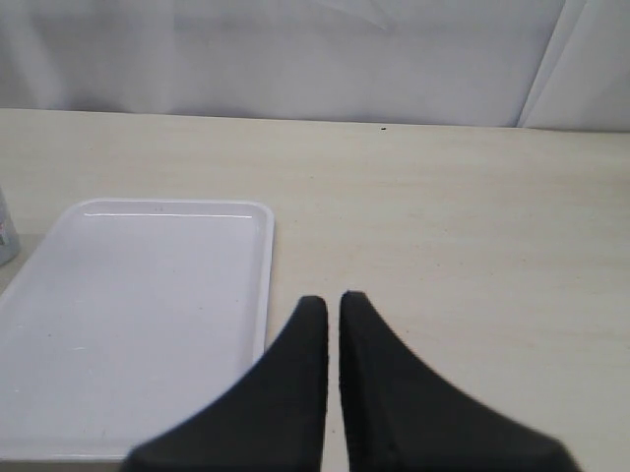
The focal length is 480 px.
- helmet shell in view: No.
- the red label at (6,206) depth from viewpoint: Not found.
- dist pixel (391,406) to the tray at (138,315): 31.2 cm.
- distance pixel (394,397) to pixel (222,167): 46.9 cm.
